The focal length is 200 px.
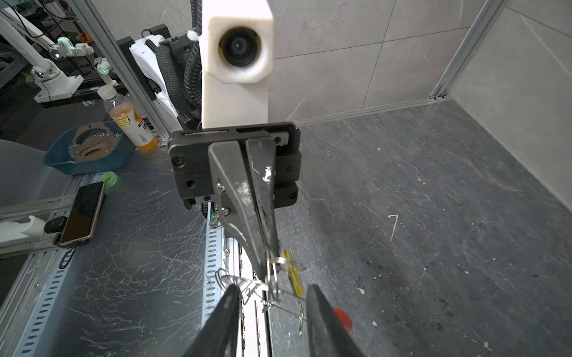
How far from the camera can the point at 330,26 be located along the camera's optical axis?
21.84 inches

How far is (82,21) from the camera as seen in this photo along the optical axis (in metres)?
0.459

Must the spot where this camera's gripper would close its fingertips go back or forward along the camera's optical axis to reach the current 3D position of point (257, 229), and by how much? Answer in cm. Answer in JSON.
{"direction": "forward", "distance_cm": 1.9}

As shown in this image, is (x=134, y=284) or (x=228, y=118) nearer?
(x=228, y=118)

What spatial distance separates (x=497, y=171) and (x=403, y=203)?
0.276 meters

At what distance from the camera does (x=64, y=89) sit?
0.912 meters

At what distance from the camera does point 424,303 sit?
387 mm

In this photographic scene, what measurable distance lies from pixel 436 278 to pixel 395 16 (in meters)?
0.630

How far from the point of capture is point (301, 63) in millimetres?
618

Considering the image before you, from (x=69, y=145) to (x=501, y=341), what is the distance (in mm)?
1186

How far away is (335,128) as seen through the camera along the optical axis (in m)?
0.667

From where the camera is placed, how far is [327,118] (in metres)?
0.697

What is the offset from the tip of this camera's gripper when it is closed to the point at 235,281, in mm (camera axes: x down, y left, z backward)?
(159, 80, -339)

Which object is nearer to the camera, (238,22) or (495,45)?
(238,22)

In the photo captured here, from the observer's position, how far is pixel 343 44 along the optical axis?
1.944 feet

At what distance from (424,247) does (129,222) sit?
2.369 feet

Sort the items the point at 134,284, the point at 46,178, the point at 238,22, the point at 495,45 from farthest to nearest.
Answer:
1. the point at 46,178
2. the point at 495,45
3. the point at 134,284
4. the point at 238,22

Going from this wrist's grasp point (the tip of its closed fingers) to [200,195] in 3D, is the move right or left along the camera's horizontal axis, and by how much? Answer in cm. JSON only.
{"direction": "left", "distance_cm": 5.7}

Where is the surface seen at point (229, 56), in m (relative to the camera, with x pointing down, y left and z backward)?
(-0.058, 0.023, -0.103)

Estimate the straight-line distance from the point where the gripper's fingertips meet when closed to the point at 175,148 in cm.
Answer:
9.9

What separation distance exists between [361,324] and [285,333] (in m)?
0.145

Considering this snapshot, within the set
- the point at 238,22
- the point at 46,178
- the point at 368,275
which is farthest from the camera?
the point at 46,178

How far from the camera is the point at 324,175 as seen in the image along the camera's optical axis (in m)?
0.567

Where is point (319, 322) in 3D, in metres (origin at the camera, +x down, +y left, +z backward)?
(0.043, -0.015, -0.064)

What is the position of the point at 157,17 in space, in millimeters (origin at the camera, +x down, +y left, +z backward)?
(-371, 285, -494)

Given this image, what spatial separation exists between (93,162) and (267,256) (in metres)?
0.731

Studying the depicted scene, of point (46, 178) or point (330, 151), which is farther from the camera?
point (46, 178)
